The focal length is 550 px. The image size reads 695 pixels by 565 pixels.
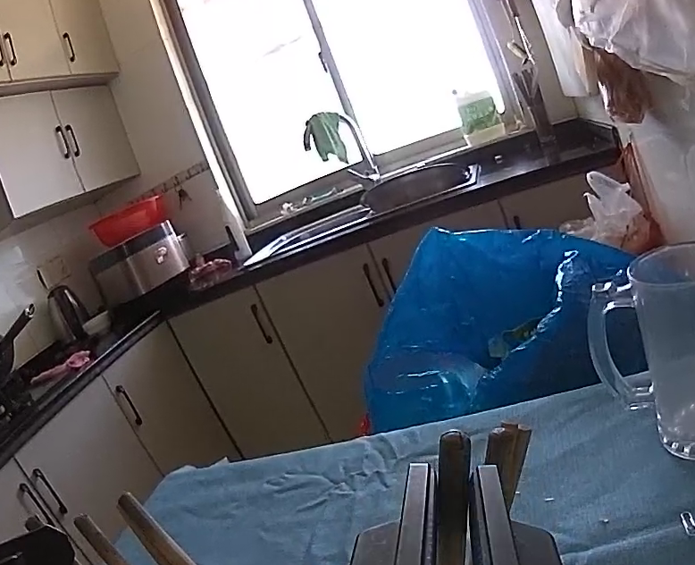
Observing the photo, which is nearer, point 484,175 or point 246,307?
point 484,175

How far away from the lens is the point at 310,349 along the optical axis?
5.372 feet

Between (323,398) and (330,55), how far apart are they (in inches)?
49.20

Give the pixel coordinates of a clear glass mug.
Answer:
[691,346]

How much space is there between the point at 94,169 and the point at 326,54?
3.210ft

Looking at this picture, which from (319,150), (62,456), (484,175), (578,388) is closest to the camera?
(578,388)

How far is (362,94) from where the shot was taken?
200.5 cm

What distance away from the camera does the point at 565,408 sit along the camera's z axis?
1.561 feet

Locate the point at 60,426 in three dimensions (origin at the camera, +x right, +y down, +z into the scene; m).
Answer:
(-0.731, 0.331, 1.202)

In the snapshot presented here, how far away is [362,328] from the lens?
1.572 m

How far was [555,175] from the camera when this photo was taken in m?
1.312

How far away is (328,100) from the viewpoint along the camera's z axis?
2.048 m

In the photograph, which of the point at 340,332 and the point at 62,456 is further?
the point at 340,332

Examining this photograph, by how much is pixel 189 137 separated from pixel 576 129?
1454 millimetres

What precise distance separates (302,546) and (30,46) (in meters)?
1.930

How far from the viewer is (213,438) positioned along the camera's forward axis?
1756mm

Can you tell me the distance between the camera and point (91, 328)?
5.797ft

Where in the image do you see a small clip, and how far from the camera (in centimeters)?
[691,525], 28.2 centimeters

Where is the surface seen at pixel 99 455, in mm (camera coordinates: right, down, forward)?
(-667, 427, 1287)
